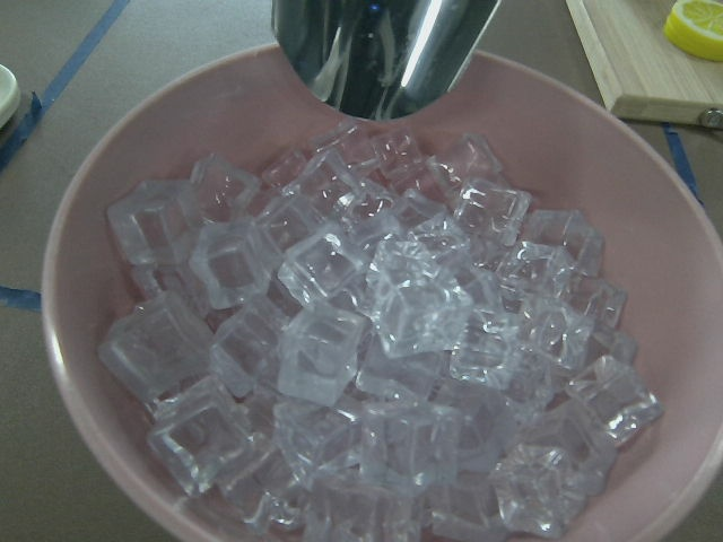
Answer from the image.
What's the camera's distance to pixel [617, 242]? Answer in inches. 8 in
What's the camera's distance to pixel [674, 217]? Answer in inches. 7 in
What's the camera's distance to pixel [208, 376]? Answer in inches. 6 in
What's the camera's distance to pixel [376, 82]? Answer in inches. 8 in
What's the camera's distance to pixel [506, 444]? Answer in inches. 7 in
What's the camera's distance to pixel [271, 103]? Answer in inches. 8 in
